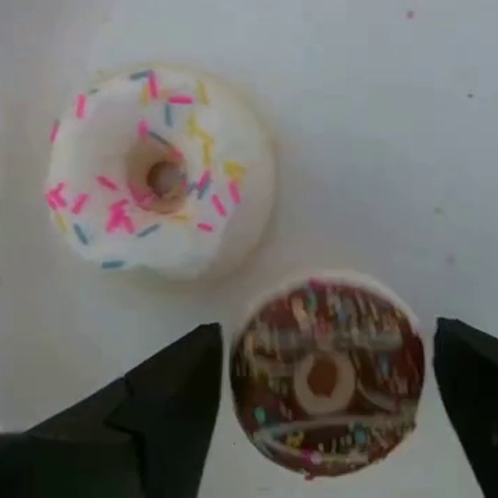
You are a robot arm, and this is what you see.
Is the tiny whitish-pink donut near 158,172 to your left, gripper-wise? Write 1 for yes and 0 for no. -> 1
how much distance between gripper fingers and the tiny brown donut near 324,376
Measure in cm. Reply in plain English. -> The gap from the gripper tips to the tiny brown donut near 324,376 is around 1.9 cm.
